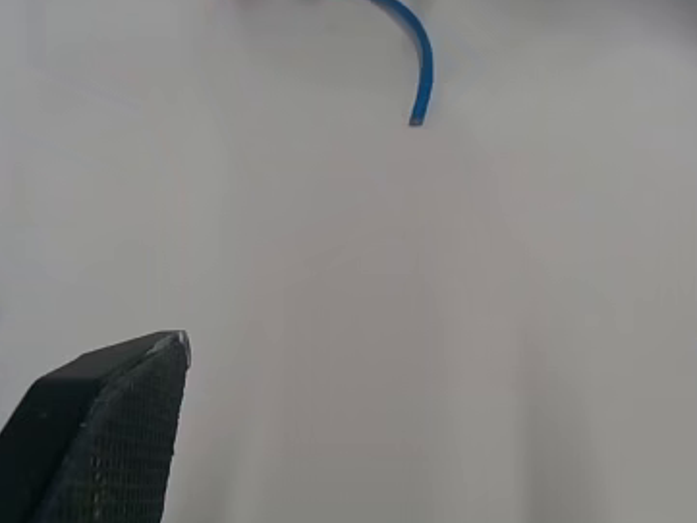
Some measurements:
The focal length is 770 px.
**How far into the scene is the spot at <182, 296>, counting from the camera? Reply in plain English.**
Measured from the camera, the spot at <182, 296> is 257 mm away.

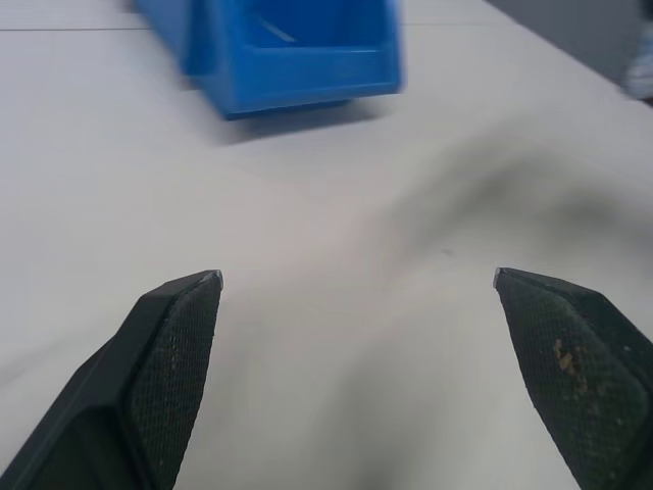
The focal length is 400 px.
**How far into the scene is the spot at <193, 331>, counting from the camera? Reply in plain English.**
Measured from the camera, the spot at <193, 331> is 83 mm away.

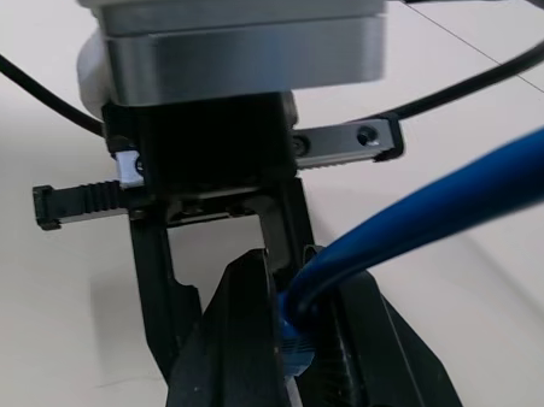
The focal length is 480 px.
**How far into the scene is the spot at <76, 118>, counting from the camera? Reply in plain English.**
Measured from the camera, the spot at <76, 118> is 202 mm away.

